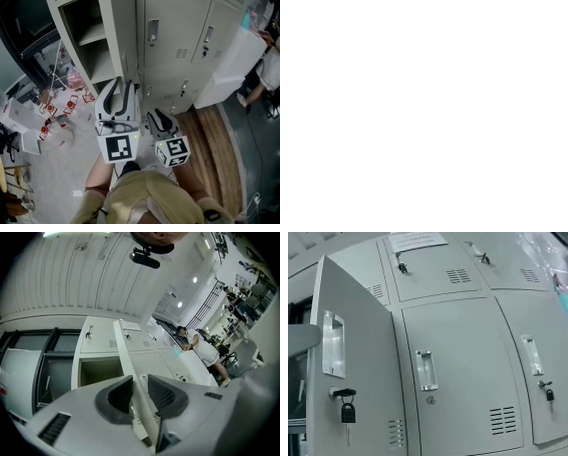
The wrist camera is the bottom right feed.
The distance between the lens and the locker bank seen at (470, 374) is 39.8 cm.
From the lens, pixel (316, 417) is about 9.9 cm away.
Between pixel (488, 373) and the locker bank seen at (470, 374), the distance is 4.8 cm.
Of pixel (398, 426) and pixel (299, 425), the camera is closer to pixel (398, 426).
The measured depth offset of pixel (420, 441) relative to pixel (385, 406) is 5.5 cm.
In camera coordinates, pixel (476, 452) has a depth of 31.4 cm.
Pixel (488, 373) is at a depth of 40.2 cm.
